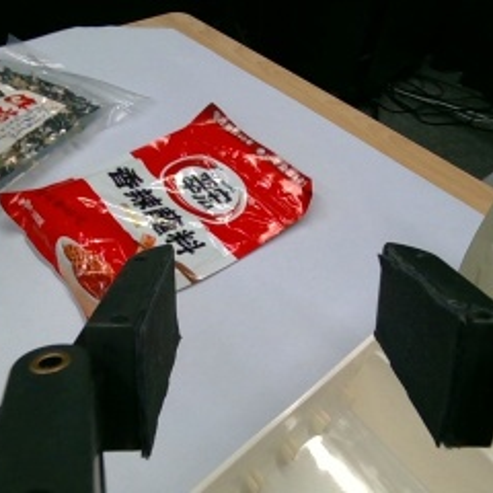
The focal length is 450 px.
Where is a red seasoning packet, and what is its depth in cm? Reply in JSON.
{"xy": [202, 194], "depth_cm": 38.3}
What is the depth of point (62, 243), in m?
0.313
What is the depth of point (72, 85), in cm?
46.6
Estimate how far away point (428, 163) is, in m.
0.477
